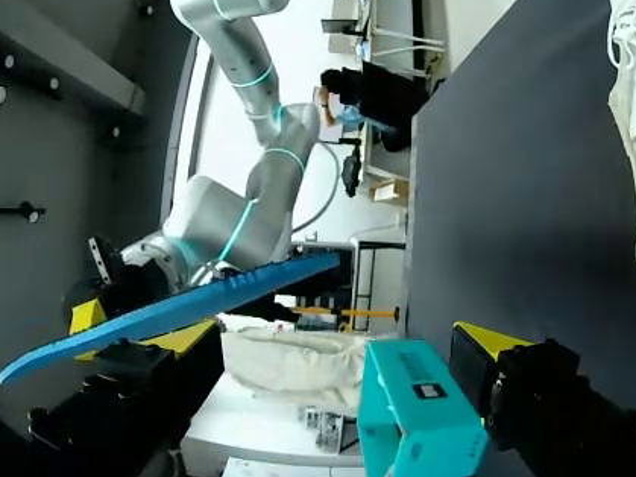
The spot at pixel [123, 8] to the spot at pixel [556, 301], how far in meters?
roughly 3.85 m
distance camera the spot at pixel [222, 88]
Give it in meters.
3.24 m from the camera.
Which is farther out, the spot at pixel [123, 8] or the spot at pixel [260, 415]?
I think the spot at pixel [260, 415].
